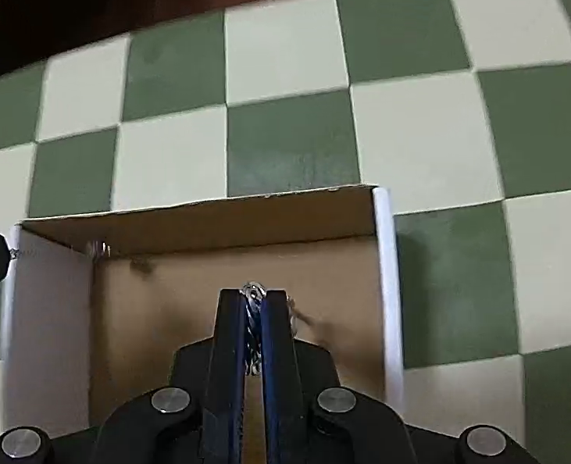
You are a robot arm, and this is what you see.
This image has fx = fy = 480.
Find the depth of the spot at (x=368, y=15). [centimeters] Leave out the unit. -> 27.9
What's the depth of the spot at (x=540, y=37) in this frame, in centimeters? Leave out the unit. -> 25.0
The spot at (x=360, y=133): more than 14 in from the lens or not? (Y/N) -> N
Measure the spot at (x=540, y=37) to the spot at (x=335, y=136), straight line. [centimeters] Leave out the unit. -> 14.7
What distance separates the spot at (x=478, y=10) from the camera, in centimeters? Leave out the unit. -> 26.4
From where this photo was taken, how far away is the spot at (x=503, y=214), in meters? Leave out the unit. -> 0.234
